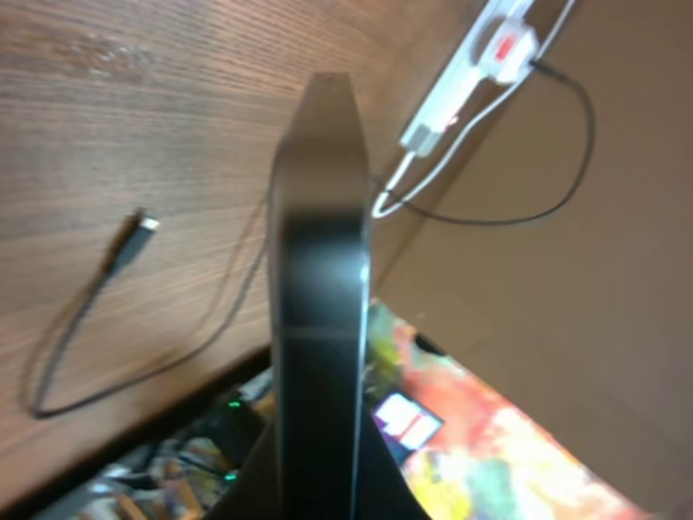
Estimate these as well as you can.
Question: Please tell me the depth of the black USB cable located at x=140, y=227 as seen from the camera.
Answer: 25.4 centimetres

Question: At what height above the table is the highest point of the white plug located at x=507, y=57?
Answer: 5.9 centimetres

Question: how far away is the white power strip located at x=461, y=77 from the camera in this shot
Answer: 45.3 centimetres

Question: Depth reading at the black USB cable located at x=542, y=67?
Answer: 76.4 centimetres

